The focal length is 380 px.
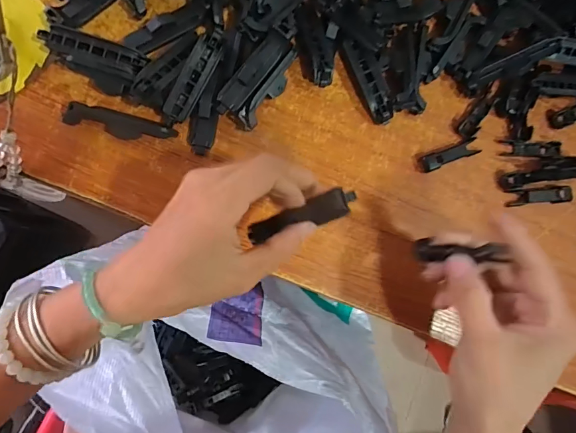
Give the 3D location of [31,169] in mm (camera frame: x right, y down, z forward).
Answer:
(-183, -33, 268)

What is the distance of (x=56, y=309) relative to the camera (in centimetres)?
22.1

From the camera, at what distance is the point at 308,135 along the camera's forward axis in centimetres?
29.9

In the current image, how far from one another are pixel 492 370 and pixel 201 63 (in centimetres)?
27.0

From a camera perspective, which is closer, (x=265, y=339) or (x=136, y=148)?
(x=136, y=148)

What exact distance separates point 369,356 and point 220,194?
364 mm

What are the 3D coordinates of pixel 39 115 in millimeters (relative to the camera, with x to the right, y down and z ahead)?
(-179, -73, 270)

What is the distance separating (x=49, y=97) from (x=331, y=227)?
229 mm

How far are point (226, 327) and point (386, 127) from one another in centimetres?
22.9

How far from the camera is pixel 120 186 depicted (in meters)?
0.28

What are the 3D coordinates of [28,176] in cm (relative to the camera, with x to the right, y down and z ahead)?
(-18.4, -2.9, 26.8)

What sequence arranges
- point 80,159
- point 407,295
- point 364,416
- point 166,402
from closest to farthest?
1. point 80,159
2. point 407,295
3. point 364,416
4. point 166,402

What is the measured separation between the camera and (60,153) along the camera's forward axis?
0.27 meters

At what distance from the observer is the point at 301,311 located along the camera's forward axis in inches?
17.28

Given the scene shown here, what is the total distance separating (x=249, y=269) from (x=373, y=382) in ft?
0.95

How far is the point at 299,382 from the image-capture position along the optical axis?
1.093ft

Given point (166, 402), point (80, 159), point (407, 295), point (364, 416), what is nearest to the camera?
point (80, 159)

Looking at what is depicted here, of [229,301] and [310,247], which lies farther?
[229,301]

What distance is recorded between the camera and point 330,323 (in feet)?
1.58

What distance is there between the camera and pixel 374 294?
0.29 metres

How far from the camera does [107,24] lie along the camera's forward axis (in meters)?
0.28

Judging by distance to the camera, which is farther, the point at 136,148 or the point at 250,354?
the point at 250,354

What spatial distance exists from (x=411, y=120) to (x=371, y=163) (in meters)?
0.05
